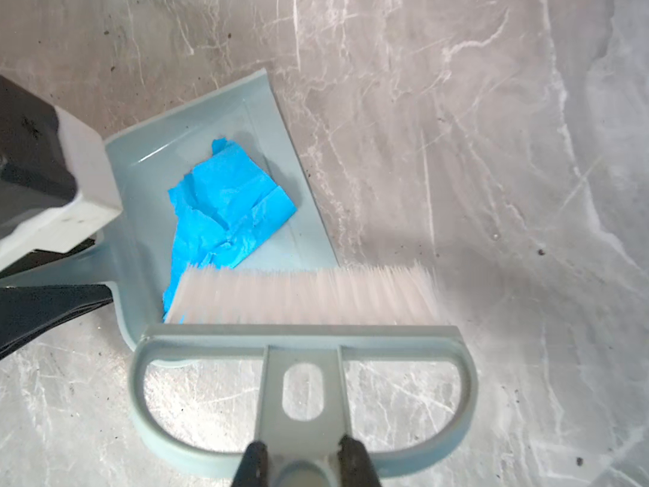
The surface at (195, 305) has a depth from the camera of 13.4 cm.
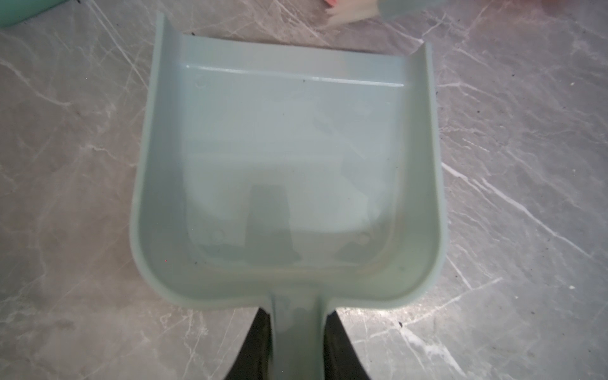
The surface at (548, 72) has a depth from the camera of 13.6 cm.
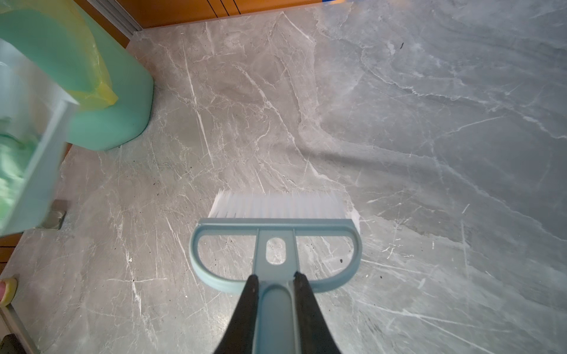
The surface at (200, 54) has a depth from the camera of 45.2 cm.
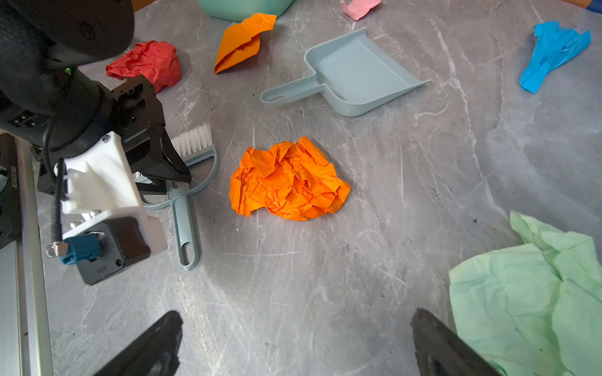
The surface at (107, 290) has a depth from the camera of 23.6 cm.
